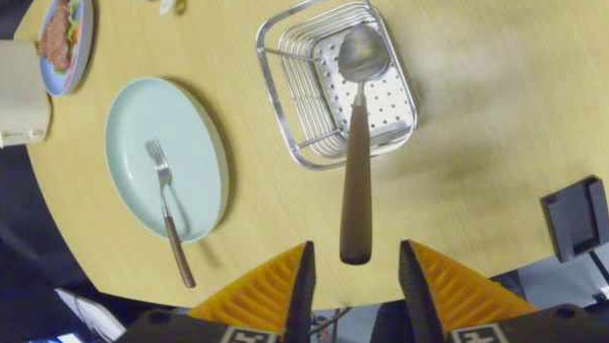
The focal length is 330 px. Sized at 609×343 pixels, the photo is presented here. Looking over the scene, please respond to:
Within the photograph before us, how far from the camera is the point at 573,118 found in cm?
19.9

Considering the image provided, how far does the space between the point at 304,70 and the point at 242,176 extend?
0.458ft

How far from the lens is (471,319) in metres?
0.08

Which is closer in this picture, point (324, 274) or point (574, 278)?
point (324, 274)

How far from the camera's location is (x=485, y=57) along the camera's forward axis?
0.708 feet

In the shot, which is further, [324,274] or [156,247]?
[156,247]

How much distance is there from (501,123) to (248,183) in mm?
246

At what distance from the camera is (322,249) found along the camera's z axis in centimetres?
32.2

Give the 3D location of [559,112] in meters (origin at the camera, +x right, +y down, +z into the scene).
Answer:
(0.205, -0.044, 0.203)

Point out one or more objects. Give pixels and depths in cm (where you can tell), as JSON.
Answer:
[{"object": "white box", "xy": [7, 93]}, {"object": "fork", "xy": [167, 210], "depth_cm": 37.2}, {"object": "pale blue plate", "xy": [151, 128], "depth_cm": 36.4}, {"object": "spoon", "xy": [357, 138]}, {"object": "wire cutlery holder", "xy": [335, 77]}]

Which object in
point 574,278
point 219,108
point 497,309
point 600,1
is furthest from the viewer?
point 574,278

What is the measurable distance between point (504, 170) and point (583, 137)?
0.260 feet

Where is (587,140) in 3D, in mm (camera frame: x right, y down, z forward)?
(233, -14, 199)

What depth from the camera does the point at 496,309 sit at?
8.1cm

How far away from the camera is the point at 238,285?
0.374 ft

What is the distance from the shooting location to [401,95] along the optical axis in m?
0.25

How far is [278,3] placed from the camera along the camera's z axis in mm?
271

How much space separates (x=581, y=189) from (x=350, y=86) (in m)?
0.23
